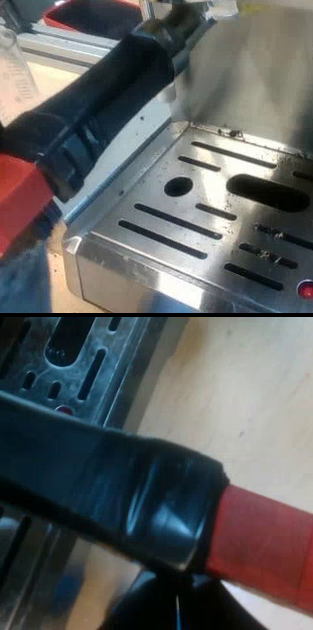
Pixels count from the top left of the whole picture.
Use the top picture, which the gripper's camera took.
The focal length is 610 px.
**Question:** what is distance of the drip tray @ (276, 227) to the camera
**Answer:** 0.343 m

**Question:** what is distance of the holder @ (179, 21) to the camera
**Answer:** 0.263 m

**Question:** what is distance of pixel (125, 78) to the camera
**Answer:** 0.241 m

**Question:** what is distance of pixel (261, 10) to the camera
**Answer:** 0.345 m

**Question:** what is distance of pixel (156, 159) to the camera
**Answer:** 0.421 m

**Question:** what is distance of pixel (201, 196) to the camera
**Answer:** 0.379 m

